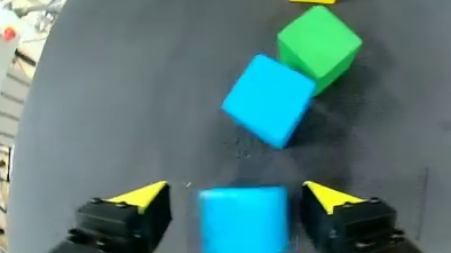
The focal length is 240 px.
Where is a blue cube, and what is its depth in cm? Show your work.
Location: (268, 101)
Edges: (238, 80), (300, 118)
Apparent span = sqrt((300 - 238)^2 + (118 - 80)^2) = 73 px
True span: about 3.1 cm
Distance = focal length * true span / apparent span = 240 * 3.1 / 73 = 10.2 cm
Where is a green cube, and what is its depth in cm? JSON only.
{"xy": [317, 45], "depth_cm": 10.6}
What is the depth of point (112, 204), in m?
0.07
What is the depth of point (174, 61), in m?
0.15
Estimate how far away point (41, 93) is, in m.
0.16
